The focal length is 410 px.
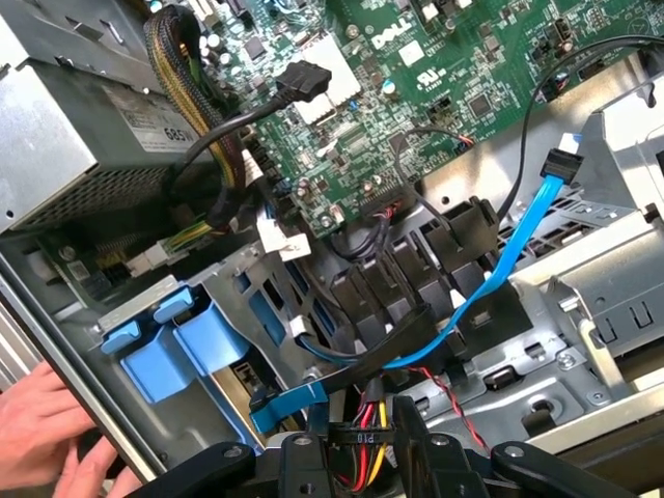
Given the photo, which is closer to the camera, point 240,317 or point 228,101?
point 240,317

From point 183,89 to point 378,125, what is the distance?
0.132 meters

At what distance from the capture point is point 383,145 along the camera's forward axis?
0.287 m

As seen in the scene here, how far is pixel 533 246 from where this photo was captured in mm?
239

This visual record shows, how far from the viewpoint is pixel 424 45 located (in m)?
0.270

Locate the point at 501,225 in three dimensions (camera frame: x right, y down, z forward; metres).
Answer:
(0.126, -0.021, 0.301)

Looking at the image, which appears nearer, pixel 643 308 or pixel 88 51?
pixel 88 51

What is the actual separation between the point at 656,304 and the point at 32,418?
43.6 centimetres

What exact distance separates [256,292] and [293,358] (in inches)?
1.61

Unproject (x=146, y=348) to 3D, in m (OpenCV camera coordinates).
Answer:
(-0.084, 0.043, 0.185)

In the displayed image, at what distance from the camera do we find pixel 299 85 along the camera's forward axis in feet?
0.691

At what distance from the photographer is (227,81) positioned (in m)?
0.287

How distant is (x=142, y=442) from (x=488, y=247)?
0.199 metres

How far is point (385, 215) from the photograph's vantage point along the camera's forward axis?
0.948 feet

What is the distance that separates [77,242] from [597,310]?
0.896ft

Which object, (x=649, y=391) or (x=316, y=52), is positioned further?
(x=316, y=52)

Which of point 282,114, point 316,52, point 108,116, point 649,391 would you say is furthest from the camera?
point 282,114

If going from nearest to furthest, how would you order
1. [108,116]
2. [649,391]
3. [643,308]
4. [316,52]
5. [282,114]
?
[649,391]
[108,116]
[643,308]
[316,52]
[282,114]

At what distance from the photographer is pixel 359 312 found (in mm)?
236

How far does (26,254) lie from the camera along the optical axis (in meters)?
0.186

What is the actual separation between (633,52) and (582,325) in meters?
0.212

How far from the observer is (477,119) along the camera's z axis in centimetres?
27.7

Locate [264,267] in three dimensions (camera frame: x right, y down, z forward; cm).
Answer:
(-4.0, 0.8, 24.7)
